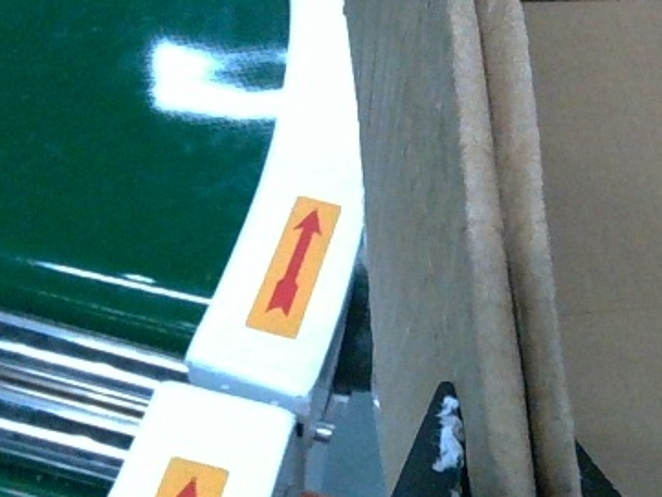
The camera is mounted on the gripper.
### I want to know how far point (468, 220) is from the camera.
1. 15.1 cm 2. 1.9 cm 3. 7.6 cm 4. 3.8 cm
3.

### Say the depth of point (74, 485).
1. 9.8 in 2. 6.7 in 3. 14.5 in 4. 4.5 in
3.

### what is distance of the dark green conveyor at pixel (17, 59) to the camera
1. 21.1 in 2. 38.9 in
1.

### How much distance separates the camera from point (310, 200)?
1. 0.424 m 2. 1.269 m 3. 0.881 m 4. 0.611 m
1.

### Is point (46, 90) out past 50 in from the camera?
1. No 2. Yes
1.

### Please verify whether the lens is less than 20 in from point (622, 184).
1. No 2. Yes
2.

